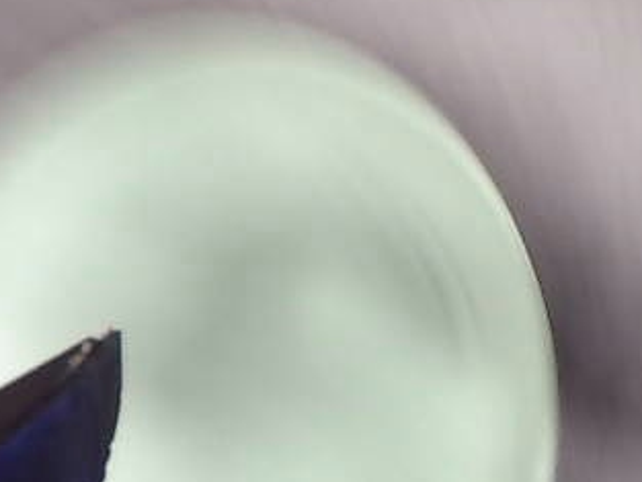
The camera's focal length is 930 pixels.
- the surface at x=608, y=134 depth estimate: 0.263 m
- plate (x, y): x=236, y=331
